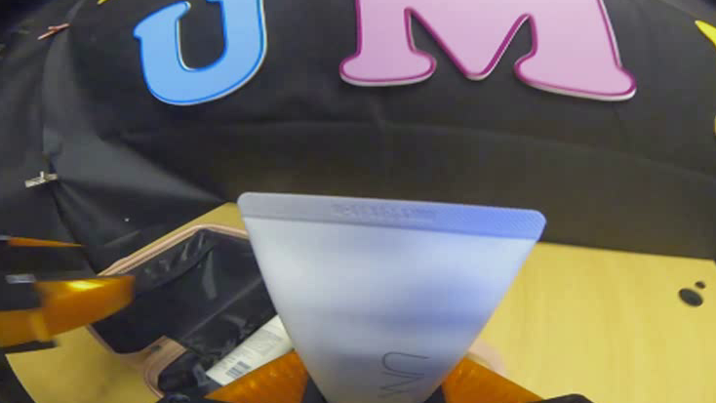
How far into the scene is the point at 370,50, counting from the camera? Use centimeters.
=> roughly 31.8 centimeters
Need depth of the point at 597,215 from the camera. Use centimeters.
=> roughly 33.3 centimeters
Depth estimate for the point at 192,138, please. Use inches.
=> roughly 20.7 inches
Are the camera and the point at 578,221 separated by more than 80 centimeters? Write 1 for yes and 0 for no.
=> 0
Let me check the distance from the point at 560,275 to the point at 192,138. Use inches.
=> roughly 28.3 inches
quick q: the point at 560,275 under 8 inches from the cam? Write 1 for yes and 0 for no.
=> 0
